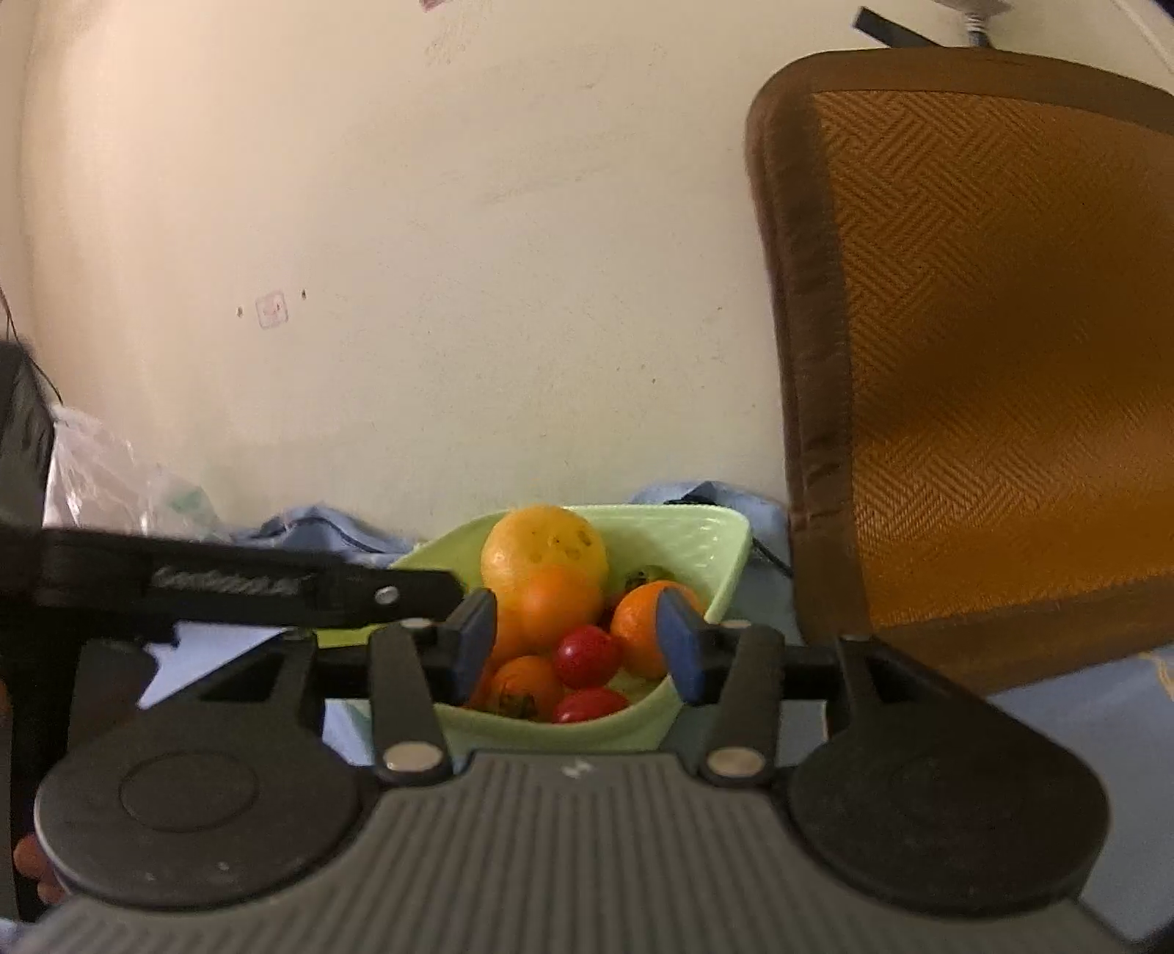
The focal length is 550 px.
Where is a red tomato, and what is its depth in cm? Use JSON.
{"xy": [588, 657], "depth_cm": 20.9}
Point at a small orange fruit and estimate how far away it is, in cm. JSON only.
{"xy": [633, 624], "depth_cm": 21.3}
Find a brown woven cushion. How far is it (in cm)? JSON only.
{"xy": [968, 216], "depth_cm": 19.8}
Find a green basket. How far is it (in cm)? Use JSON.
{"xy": [703, 544], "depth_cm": 27.2}
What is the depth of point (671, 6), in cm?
22.1
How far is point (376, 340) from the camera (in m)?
0.352
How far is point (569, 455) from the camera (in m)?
0.344
